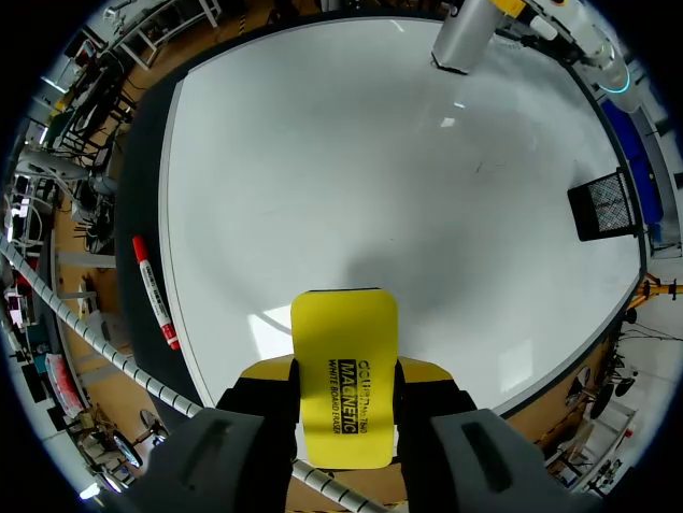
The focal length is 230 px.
Q1. Say the depth of pixel [491, 327].
1. 17 centimetres
2. 27 centimetres
3. 11 centimetres
4. 44 centimetres
A1. 1

Q2. Please tell me the depth of the eraser seen at [344, 373] as seen from the camera.
1. 5 centimetres
2. 9 centimetres
A2. 2

Q3. Depth of pixel [231, 311] from the viewer?
1. 12 centimetres
2. 18 centimetres
3. 29 centimetres
A3. 2

